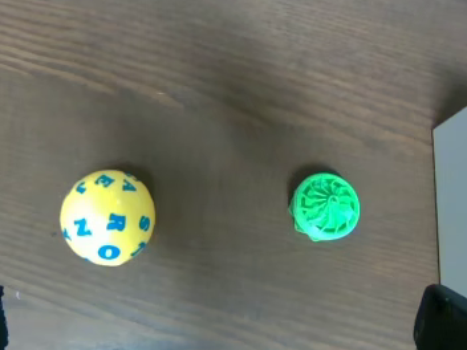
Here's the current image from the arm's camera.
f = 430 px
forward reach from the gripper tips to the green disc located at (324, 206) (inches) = 8
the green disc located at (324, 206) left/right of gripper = right
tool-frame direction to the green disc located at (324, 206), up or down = down
